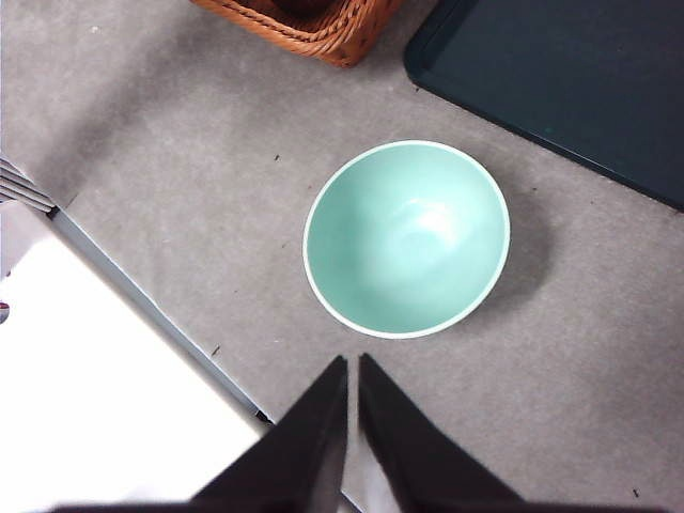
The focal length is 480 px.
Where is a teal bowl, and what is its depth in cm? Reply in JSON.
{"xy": [406, 237], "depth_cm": 33.2}
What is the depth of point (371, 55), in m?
0.390
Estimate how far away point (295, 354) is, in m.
0.336
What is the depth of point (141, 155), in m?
0.441
